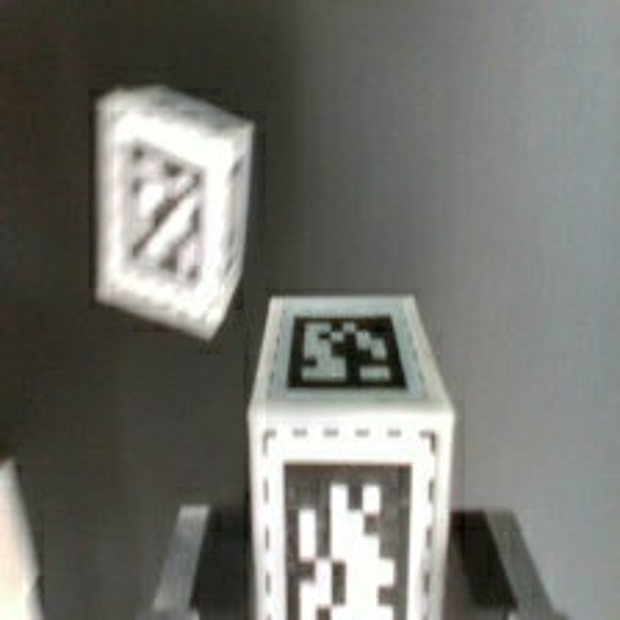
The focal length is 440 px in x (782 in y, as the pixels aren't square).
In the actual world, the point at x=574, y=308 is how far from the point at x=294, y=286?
80 millimetres
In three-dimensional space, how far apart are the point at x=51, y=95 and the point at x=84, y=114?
9 millimetres
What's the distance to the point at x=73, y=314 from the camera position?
128 millimetres
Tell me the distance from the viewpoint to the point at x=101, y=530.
142 millimetres
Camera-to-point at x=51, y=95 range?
116 millimetres
